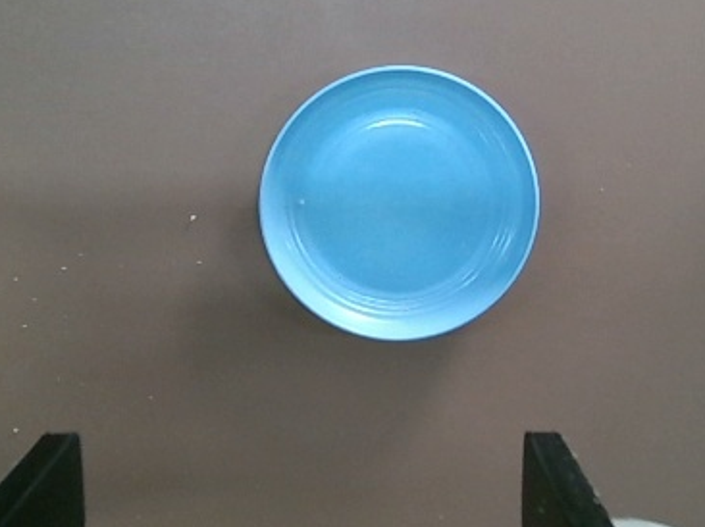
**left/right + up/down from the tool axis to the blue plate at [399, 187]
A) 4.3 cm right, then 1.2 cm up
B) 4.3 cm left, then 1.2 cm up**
A) 4.3 cm right, then 1.2 cm up

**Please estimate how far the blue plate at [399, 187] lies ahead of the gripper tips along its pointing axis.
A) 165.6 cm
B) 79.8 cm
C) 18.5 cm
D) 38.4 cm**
D) 38.4 cm

